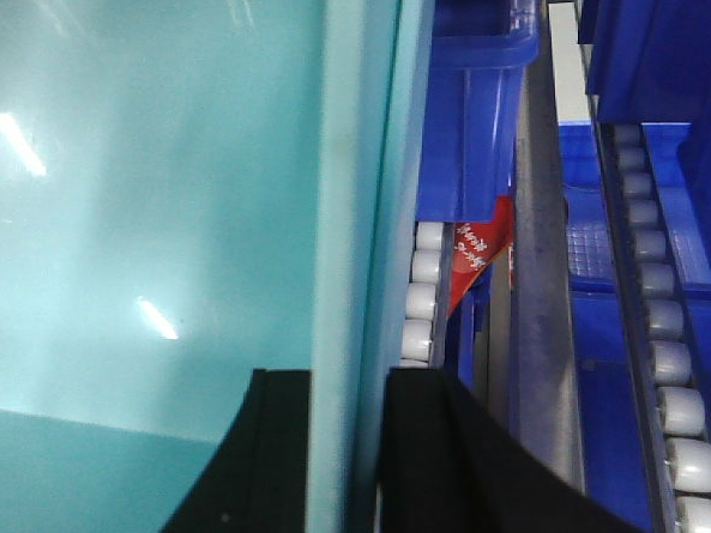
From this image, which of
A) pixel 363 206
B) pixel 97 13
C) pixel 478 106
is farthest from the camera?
pixel 478 106

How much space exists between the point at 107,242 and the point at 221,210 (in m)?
0.043

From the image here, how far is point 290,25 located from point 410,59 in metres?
0.124

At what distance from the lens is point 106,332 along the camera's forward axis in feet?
0.716

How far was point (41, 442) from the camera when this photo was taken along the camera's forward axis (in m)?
0.219

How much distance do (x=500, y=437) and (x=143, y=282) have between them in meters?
0.162

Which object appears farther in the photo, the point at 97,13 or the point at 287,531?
the point at 97,13

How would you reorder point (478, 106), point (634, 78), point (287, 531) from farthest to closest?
point (634, 78), point (478, 106), point (287, 531)

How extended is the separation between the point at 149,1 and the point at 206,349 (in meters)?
0.131

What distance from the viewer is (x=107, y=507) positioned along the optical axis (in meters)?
0.207

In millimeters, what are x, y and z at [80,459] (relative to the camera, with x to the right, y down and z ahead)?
(-98, 69, 216)

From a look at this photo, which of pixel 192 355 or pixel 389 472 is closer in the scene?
pixel 389 472

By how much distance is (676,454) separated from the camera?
370 mm

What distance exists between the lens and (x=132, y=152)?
0.217 metres

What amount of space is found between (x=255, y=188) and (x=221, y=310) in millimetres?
47

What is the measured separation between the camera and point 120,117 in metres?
0.216

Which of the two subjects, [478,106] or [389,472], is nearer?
[389,472]

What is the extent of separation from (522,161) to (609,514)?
1.567ft

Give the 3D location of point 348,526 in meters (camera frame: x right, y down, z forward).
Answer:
(-0.001, 0.029, 0.069)

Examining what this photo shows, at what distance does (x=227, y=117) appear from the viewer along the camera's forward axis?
0.217m

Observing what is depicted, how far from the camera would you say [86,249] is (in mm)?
218

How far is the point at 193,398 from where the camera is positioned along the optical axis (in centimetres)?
22.0

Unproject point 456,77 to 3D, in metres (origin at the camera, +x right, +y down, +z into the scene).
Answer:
(0.063, -0.119, 0.370)
